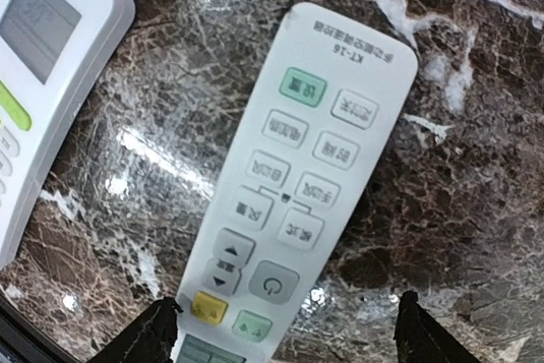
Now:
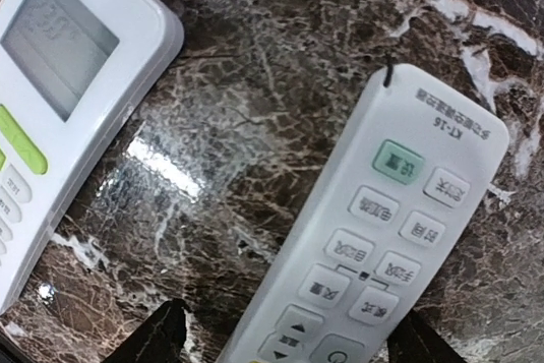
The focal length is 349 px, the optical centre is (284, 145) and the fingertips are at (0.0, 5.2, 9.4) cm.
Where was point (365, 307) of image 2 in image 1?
[289, 229]
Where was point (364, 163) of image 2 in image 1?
[272, 89]
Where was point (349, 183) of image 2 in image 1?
[260, 108]
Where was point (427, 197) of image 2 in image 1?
[334, 118]
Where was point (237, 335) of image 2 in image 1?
[185, 267]
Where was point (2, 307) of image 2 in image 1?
out of view
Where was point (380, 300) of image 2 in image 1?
[304, 223]
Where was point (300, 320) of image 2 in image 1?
[232, 243]
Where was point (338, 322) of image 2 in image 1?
[268, 247]
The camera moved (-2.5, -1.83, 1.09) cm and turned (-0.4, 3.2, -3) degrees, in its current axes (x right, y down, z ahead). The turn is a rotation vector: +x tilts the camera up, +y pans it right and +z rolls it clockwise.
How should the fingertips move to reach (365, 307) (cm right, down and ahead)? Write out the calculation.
In image 1: (289, 229)
Lens distortion: too large to triangulate
Depth ≈ 8.0 cm
Right of the camera ≈ 2.0 cm
Down from the camera ≈ 4.1 cm
From the fingertips = (right, down, depth) − fingertips = (2.0, 4.1, 8.0) − (0.0, 5.2, 9.4) = (2.0, -1.1, -1.4) cm
If I closed now, would that point be between the fingertips? maybe
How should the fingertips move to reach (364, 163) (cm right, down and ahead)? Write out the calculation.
In image 1: (272, 89)
Lens distortion: small
With the camera's turn undone = (272, 89) rotated by (0.4, -3.2, 3) degrees = (255, 85)
Parallax in x = 255 − 364 = -109 px
Pixels from centre = 255 − 284 = -29 px
Depth = (focal length × move right − pixels from centre × move ahead) / parallax = (349 × (-2.5) − (-29) × 1.09) / (-109) = (-872.5 − (-31.61)) / (-109) = -840.89 / (-109) = 7.7 cm
Right of the camera = (x − centre x) × depth / focal length = (364 − 284) × 7.7 / 349 = 1.8 cm
Down from the camera = (y − centre y) × depth / focal length = (163 − 145) × 7.7 / 349 = 0.4 cm
From the fingertips = (right, down, depth) − fingertips = (1.8, 0.4, 7.7) − (0.0, 5.2, 9.4) = (1.8, -4.8, -1.7) cm
If I closed now, would that point be between the fingertips? no
